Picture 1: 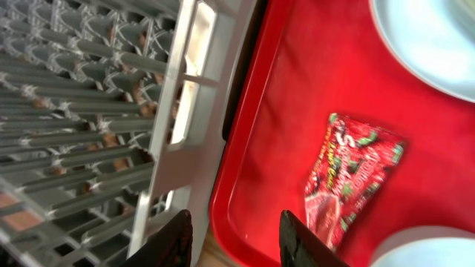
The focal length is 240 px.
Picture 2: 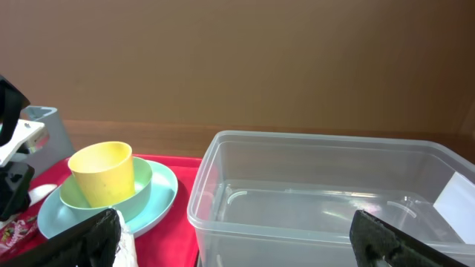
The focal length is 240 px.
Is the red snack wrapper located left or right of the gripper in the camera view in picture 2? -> left
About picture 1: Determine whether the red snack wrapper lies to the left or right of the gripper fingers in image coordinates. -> right
